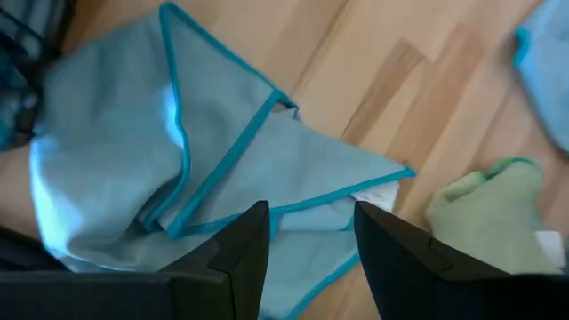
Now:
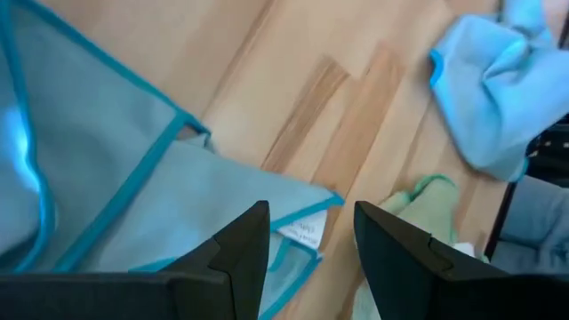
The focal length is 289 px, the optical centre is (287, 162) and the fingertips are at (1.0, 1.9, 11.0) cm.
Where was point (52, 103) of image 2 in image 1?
[188, 83]
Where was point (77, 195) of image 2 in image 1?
[203, 151]
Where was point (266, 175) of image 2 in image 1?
[343, 147]
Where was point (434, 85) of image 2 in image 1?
[519, 64]
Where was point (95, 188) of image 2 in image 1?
[214, 147]
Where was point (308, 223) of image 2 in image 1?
[380, 192]
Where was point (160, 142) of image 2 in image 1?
[260, 113]
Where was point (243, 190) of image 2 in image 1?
[323, 157]
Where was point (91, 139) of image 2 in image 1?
[212, 110]
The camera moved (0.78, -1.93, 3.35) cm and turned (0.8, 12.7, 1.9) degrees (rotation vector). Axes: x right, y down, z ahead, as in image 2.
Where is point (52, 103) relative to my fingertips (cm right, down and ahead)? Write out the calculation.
Match in image 1: (188, 83)
Lens distortion: small
Corrected for the turn = (188, 83) rotated by (-0.8, -12.7, -1.9) degrees = (107, 84)
Disparity in x = 107 - 52 = 55 px
Pixels from centre = 107 - 287 = -180 px
Depth = (focal length × move right - pixels from centre × move ahead) / disparity = (289 × 0.78 - (-180) × 3.35) / 55 = (225.42 - (-603)) / 55 = 828.42 / 55 = 15.1 cm
Right of the camera ≈ -12.5 cm
Down from the camera ≈ -3.1 cm
From the fingertips = (right, down, depth) - fingertips = (-12.5, -3.1, 15.1) - (1.0, 1.9, 11.0) = (-13.5, -5.0, 4.1) cm
Would closing now pinch that exact spot? no
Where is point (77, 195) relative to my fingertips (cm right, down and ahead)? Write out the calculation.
Match in image 1: (203, 151)
Lens distortion: small
Corrected for the turn = (203, 151) rotated by (-0.8, -12.7, -1.9) degrees = (127, 158)
Disparity in x = 127 - 77 = 50 px
Pixels from centre = 127 - 287 = -160 px
Depth = (focal length × move right - pixels from centre × move ahead) / disparity = (289 × 0.78 - (-160) × 3.35) / 50 = (225.42 - (-536)) / 50 = 761.42 / 50 = 15.2 cm
Right of the camera ≈ -11.2 cm
Down from the camera ≈ 1.7 cm
From the fingertips = (right, down, depth) - fingertips = (-11.2, 1.7, 15.2) - (1.0, 1.9, 11.0) = (-12.2, -0.2, 4.2) cm
Would closing now pinch that exact spot? no
